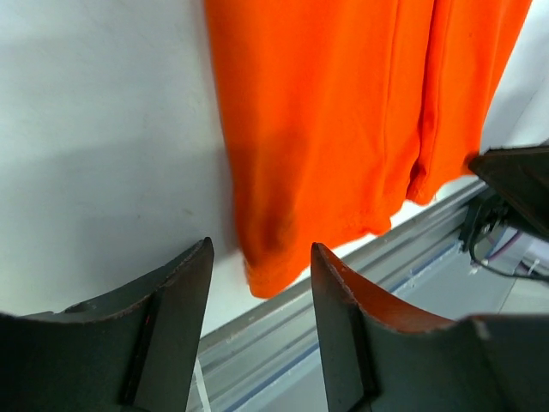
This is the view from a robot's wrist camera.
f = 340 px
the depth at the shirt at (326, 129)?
Roughly 0.163 m
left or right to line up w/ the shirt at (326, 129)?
Right
